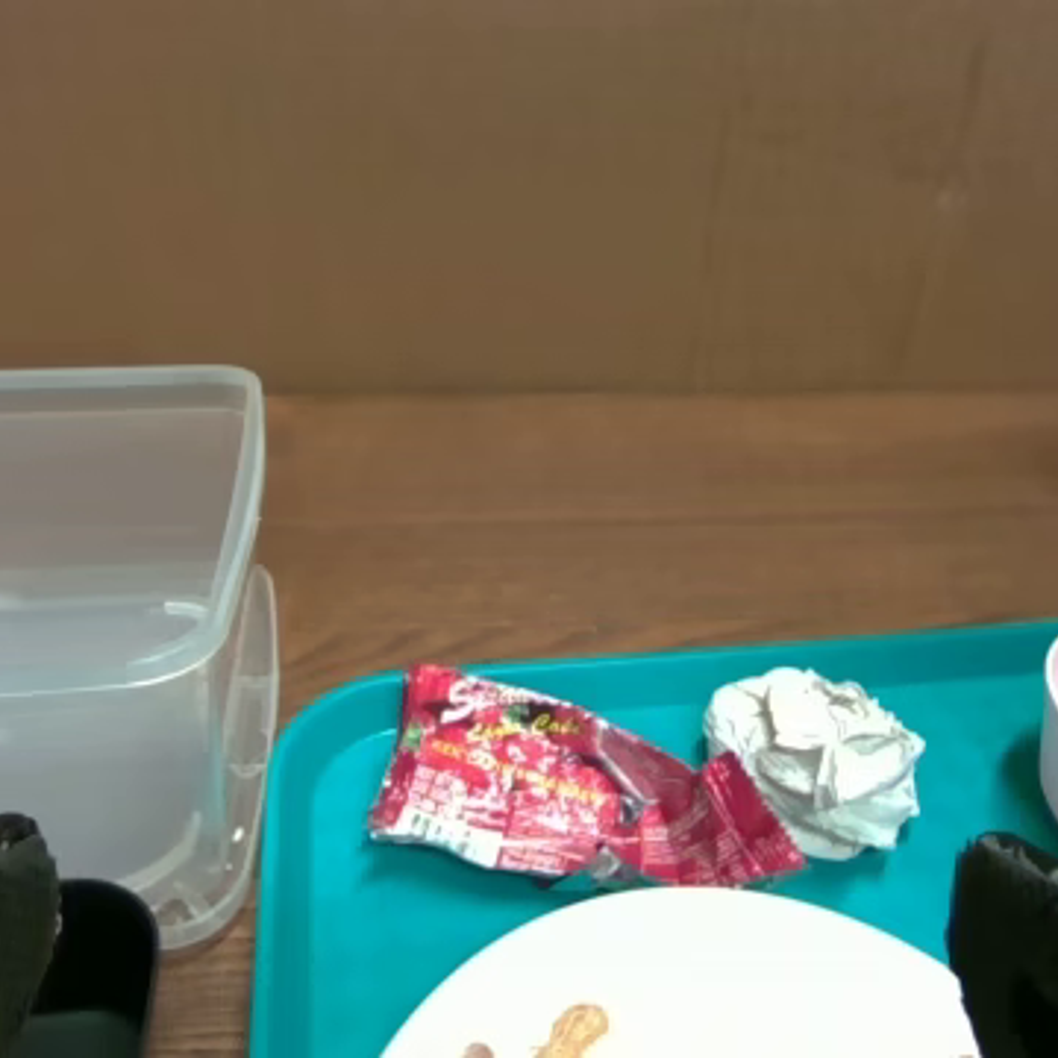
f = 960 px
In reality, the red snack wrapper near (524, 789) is 4.9 cm wide.
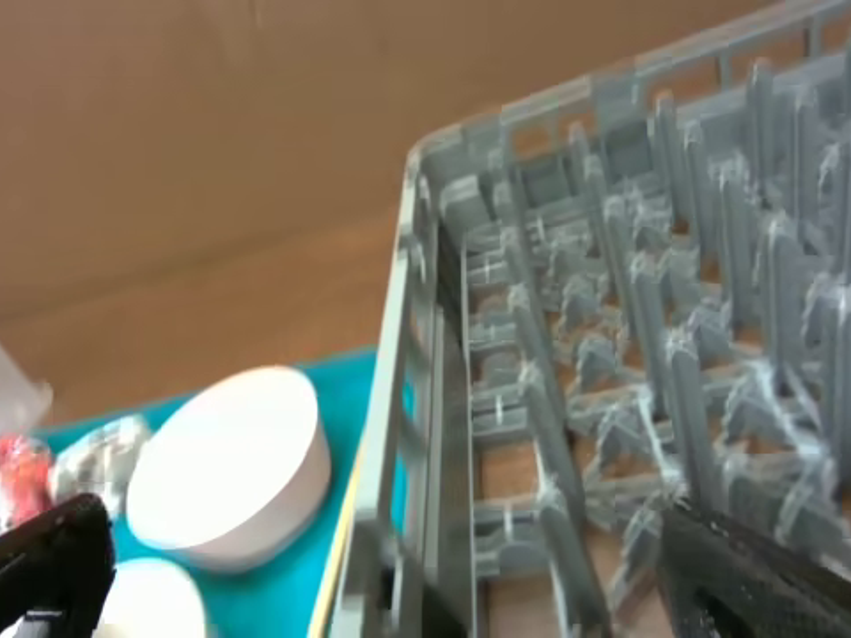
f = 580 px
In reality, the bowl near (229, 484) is 10.9 cm wide.
